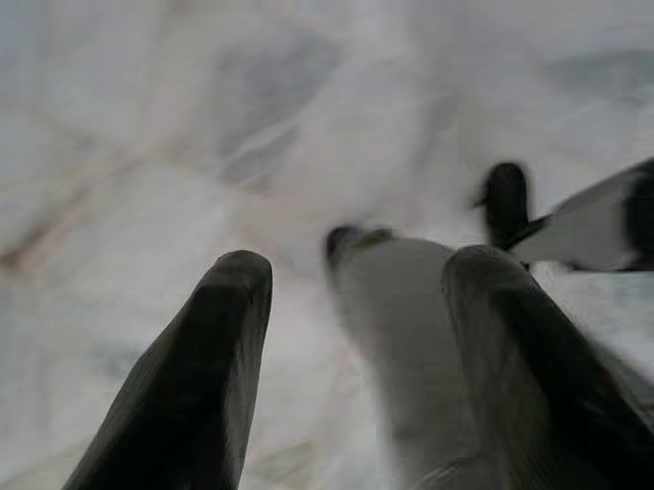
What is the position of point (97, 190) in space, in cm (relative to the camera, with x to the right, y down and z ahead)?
(-34.9, -8.1, 61.2)

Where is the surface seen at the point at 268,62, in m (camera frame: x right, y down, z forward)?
(-0.093, -0.263, 0.595)

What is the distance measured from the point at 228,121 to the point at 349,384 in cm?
44.9

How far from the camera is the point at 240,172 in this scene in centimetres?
61.5

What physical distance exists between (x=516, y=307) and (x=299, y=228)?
0.566 meters

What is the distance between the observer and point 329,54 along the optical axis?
0.597 m

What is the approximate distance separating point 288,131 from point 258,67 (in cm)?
9.9

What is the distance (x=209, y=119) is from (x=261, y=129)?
75 mm

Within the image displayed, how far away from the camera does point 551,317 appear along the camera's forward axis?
0.225ft

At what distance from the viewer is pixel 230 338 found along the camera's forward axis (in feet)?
0.204

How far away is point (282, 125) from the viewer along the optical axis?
60.8 centimetres

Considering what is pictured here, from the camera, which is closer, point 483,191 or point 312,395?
point 483,191

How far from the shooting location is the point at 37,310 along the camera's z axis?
0.635 meters

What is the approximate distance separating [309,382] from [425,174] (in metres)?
0.376

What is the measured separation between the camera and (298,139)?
612 mm

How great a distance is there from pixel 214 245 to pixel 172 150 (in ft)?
0.498

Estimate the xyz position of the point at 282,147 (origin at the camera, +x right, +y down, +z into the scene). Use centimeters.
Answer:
(-7.4, -14.4, 61.3)

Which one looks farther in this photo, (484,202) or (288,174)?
(288,174)

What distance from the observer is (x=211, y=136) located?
1.986 ft

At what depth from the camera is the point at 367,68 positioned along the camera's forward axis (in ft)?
1.978

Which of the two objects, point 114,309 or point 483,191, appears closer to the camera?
point 483,191
